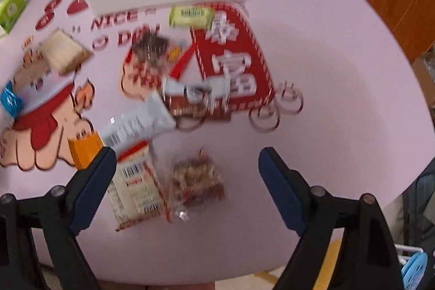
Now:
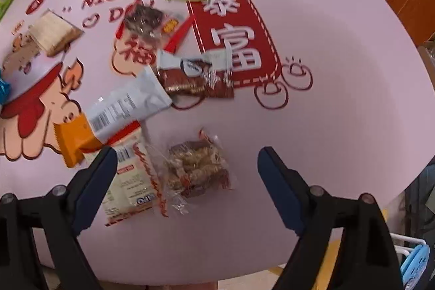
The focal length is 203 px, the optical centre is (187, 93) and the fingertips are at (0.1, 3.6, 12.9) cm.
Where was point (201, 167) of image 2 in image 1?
[200, 181]
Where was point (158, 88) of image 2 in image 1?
[164, 112]
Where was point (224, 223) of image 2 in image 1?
[220, 229]
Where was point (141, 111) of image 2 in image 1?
[149, 131]
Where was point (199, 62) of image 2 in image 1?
[200, 89]
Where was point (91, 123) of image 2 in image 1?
[104, 141]
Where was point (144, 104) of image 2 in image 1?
[151, 125]
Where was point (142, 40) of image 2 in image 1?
[148, 65]
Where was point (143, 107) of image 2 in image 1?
[150, 128]
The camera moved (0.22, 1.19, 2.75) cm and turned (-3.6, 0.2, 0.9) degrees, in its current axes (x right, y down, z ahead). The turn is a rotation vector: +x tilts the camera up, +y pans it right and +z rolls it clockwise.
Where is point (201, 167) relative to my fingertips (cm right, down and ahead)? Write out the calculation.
In image 1: (200, 181)
Lens distortion: small
Corrected for the turn = (200, 181) rotated by (3.6, -0.2, -0.9) degrees = (200, 166)
Shift in x = 200 - 201 = -1 px, too small to triangulate
Depth by eye: about 14.8 cm
Right of the camera: about 1.1 cm
Down from the camera: about 5.7 cm
Offset = (right, down, depth) - fingertips = (1.1, 5.7, 14.8) - (0.1, 3.6, 12.9) = (1.0, 2.1, 1.9) cm
Between the fingers? no
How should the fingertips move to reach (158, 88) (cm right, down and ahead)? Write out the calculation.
In image 1: (164, 112)
Lens distortion: small
Corrected for the turn = (164, 112) rotated by (3.6, -0.2, -0.9) degrees = (164, 100)
Shift in y = 100 - 88 = 12 px
Pixels from centre = 100 - 93 = 7 px
Depth = (focal length * move down - pixels from centre * move ahead) / shift = (203 * 1.19 - 7 * 2.75) / 12 = (241.57 - 19.25) / 12 = 222.32 / 12 = 18.5 cm
Right of the camera = (x - centre x) * depth / focal length = (158 - 187) * 18.5 / 203 = -2.6 cm
Down from the camera = (y - centre y) * depth / focal length = (88 - 93) * 18.5 / 203 = -0.5 cm
Offset = (right, down, depth) - fingertips = (-2.6, -0.5, 18.5) - (0.1, 3.6, 12.9) = (-2.7, -4.1, 5.6) cm
Between the fingers? no
